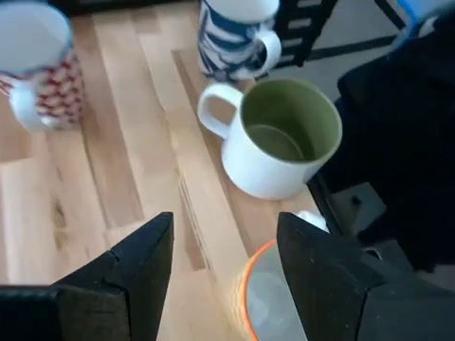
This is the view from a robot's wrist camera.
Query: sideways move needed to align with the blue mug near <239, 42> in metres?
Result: 0.027m to the right.
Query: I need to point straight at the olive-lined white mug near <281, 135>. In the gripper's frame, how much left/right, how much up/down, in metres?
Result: 0.082m to the right and 0.027m down.
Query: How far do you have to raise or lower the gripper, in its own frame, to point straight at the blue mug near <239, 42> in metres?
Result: 0.075m up.
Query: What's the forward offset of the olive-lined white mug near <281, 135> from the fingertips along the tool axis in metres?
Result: 0.260m.
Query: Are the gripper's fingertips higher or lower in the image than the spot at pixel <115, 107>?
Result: Lower.
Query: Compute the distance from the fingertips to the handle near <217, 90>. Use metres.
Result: 0.209m.
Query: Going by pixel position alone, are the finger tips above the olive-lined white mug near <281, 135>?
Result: No.
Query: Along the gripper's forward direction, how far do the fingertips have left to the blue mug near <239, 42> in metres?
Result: 0.249m.
